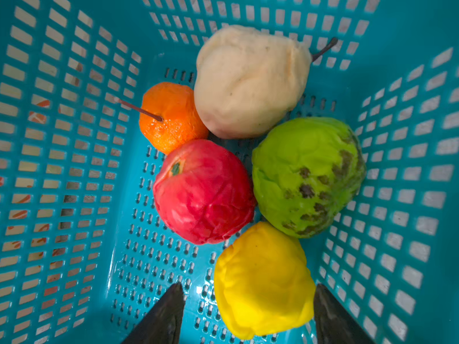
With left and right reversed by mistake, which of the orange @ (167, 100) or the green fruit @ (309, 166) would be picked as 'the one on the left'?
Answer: the green fruit
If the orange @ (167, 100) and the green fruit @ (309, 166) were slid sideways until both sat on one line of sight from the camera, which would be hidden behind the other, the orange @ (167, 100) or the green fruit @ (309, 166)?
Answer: the orange
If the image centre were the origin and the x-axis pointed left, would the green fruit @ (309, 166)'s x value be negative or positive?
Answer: negative
